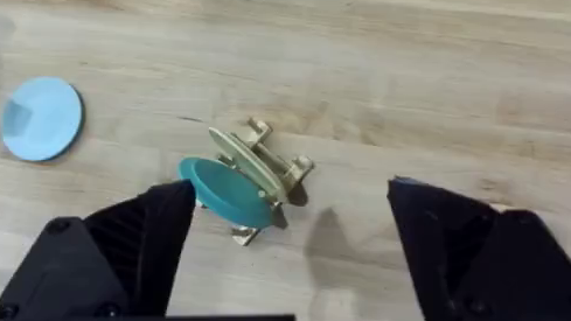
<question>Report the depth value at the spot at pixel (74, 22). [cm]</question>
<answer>59.6 cm.</answer>
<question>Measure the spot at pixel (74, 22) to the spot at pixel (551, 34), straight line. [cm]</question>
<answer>61.5 cm.</answer>
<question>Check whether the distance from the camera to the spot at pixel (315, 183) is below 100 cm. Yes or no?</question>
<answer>Yes.</answer>
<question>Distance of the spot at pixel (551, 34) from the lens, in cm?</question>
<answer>49.4 cm.</answer>
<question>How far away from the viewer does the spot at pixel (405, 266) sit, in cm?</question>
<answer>47.2 cm.</answer>
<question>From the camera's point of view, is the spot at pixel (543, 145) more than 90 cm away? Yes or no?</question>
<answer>No.</answer>
